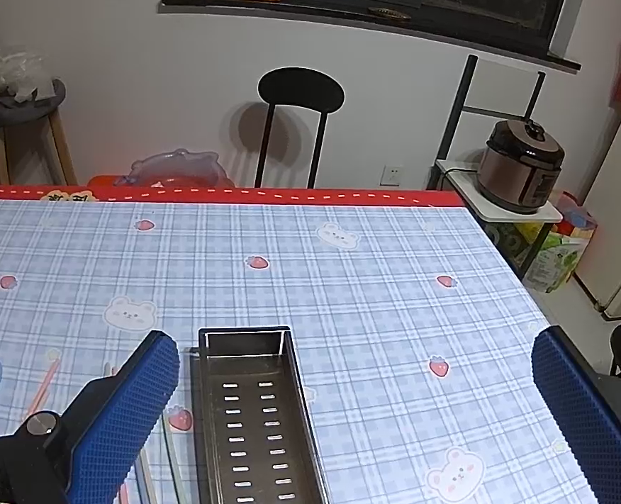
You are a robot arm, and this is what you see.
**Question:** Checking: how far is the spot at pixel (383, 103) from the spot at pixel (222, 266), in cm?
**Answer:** 107.2

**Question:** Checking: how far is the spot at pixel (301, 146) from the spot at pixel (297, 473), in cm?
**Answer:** 121.5

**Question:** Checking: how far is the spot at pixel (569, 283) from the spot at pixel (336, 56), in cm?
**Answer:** 147.5

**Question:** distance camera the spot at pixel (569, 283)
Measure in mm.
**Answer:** 1795

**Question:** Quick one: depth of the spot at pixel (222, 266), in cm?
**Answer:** 57.4

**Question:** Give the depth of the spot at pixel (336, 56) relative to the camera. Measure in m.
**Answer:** 1.288

